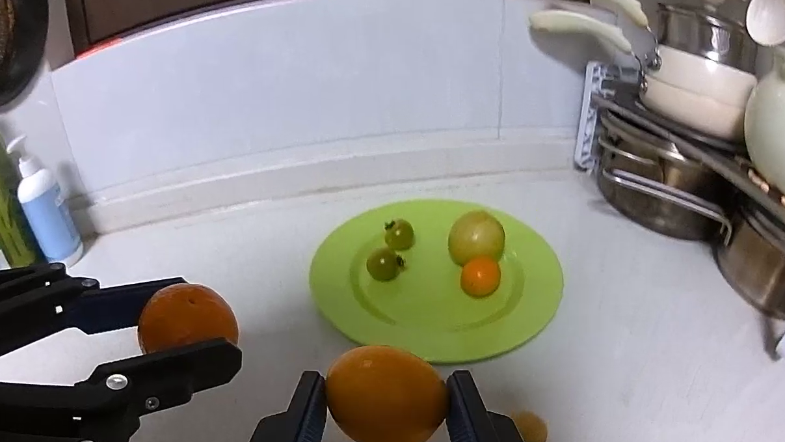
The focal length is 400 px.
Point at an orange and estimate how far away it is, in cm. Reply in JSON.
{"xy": [385, 396], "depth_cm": 10.2}
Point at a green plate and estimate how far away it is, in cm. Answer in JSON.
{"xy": [421, 312], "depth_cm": 31.9}
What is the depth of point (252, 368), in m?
0.29
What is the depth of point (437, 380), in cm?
10.9
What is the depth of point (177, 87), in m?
0.40
